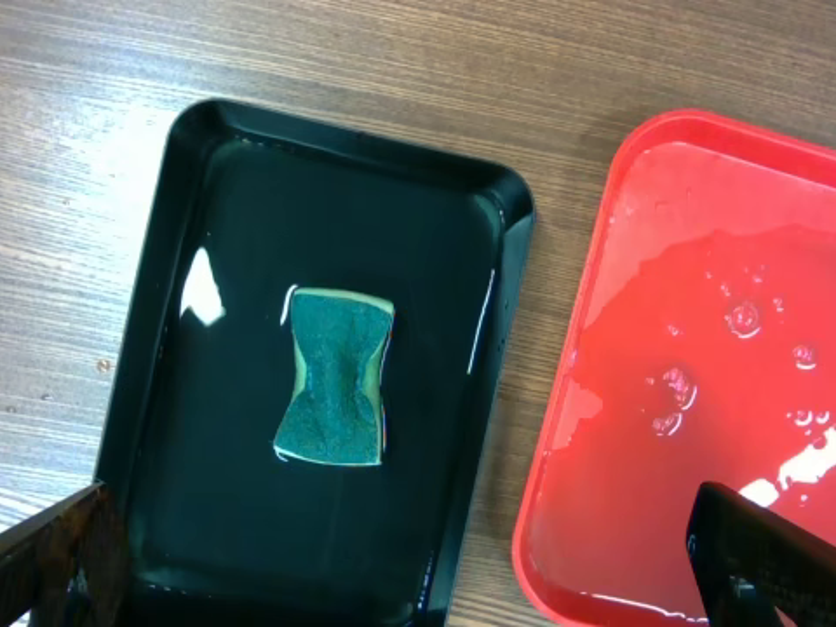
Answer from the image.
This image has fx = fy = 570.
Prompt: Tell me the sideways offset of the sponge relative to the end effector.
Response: Looks like 0.038 meters to the left.

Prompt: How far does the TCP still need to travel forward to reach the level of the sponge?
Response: 0.179 meters ahead.

